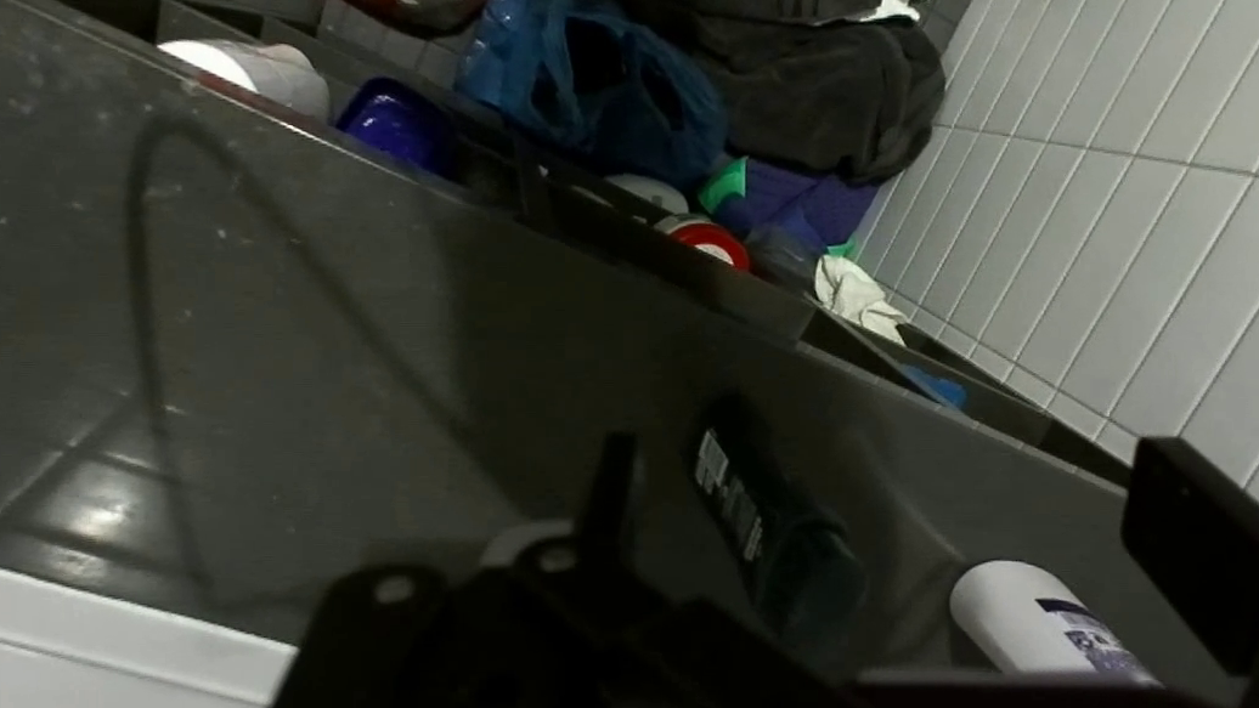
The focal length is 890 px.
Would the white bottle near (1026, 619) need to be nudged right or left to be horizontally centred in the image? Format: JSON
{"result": "left"}
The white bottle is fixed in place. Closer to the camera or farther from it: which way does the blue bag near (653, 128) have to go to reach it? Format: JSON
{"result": "closer"}
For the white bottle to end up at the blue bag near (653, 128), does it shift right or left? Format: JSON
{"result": "left"}
